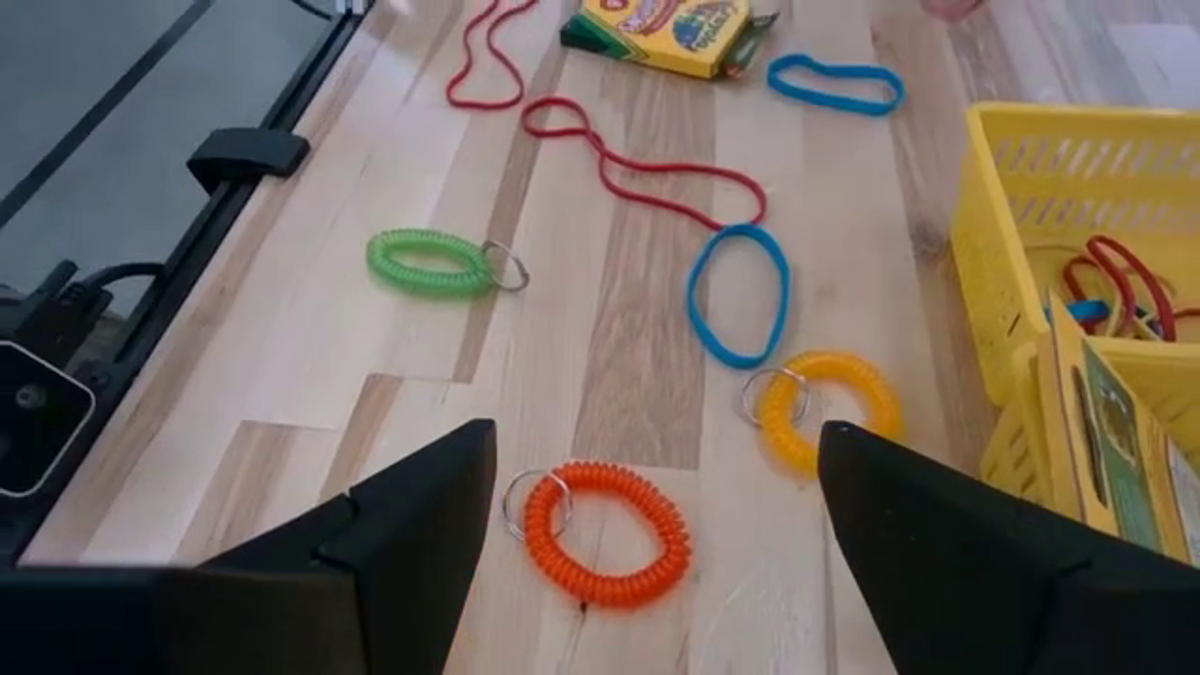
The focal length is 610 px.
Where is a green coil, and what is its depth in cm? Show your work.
Pixel: (426, 242)
Endpoints: (368, 263), (488, 263)
Apparent size = 488 - 368 = 120 px
True size ≈ 5.4 cm
Distance = focal length × true size / apparent size = 610 × 5.4 / 120 = 27.4 cm
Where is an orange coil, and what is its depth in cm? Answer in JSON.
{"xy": [627, 591], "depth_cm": 18.9}
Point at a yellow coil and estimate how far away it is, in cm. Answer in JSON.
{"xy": [839, 366], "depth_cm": 23.0}
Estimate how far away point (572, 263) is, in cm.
27.2
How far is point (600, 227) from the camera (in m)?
0.283
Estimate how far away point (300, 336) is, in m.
0.257
